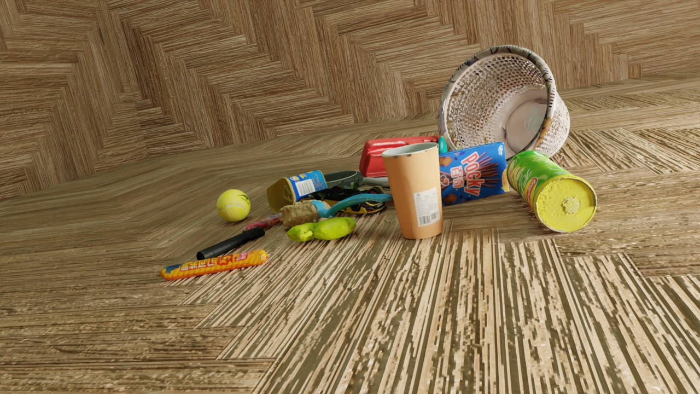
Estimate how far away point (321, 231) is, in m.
0.745
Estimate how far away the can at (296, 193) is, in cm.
98.8
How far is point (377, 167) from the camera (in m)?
0.901
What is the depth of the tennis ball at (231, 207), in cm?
99.4
